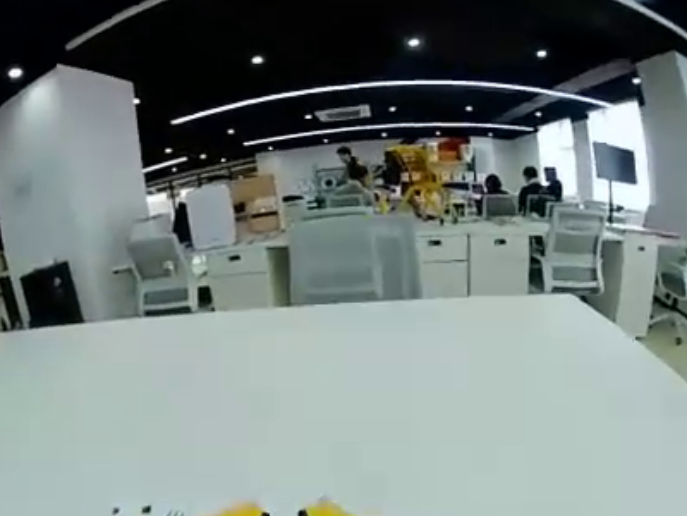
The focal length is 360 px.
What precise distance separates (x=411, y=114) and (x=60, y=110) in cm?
490.4

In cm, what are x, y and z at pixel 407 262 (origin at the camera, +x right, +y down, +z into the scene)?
(21.8, 1.0, 122.4)

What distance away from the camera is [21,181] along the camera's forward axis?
1.978 m

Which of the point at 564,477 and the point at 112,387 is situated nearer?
the point at 564,477

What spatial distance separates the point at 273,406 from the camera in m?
0.398

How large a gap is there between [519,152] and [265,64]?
4.489 metres

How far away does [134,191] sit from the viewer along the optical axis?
279.8 cm

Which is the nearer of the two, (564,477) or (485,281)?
(564,477)

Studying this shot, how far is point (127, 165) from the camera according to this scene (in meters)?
2.730

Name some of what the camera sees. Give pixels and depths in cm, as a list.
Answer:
- white pillar (71, 205): 203.2 cm

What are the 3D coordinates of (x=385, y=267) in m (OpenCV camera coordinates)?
(0.144, 0.030, 1.243)

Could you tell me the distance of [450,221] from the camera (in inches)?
95.76

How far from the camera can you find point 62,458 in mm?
277

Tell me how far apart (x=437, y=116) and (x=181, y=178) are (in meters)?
4.106

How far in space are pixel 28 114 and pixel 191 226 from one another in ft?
5.872

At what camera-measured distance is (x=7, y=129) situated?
1.897 metres

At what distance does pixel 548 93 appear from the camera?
4.337 m

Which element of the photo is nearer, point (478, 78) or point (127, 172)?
point (127, 172)
